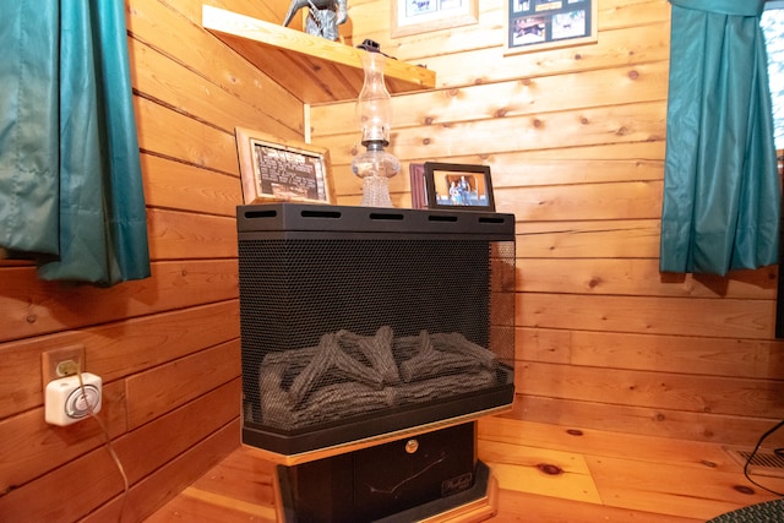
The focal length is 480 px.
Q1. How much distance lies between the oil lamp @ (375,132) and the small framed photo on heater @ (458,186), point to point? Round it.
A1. About 0.3 m.

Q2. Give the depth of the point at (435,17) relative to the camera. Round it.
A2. About 1.8 m.

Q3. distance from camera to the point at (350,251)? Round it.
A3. About 1.1 m.

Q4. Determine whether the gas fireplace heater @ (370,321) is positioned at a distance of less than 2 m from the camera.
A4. Yes.

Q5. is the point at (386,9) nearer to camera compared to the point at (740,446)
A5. No.

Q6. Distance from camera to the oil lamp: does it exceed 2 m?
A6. No.

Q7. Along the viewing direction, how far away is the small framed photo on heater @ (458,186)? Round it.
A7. About 1.5 m.

